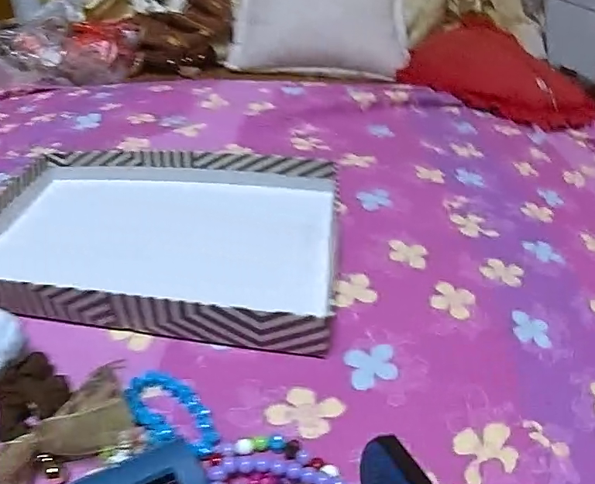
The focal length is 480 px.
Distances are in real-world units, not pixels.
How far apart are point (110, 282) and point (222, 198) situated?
154 mm

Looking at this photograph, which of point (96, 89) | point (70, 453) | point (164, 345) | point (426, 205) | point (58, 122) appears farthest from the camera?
point (96, 89)

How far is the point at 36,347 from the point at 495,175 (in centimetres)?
54.4

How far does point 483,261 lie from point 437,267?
0.052 metres

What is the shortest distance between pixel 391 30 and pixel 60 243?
0.914 metres

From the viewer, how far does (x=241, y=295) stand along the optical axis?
0.357m

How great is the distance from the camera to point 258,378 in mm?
294

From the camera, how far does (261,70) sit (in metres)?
1.019

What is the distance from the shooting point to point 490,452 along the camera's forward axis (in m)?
0.256

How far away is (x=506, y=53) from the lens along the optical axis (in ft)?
2.795

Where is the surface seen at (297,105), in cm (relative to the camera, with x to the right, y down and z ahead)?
(0.8, -20.6, 70.5)

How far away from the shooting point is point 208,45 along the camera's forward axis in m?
1.014

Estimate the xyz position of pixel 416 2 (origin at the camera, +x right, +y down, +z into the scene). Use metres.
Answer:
(0.334, -0.600, 1.074)

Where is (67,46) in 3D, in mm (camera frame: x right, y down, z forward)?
(-506, -481, 960)

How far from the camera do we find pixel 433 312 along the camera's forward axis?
0.356 meters

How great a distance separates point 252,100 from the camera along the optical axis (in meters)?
0.724

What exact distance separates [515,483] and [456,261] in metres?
0.213

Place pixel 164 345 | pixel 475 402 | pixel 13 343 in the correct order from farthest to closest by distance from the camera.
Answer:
pixel 164 345 > pixel 475 402 > pixel 13 343

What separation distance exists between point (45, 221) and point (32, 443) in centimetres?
28.3

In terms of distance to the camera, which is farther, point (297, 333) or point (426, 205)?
point (426, 205)

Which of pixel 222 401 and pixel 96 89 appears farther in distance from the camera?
pixel 96 89

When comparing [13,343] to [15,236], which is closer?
[13,343]

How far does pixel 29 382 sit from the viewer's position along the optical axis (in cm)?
25.2
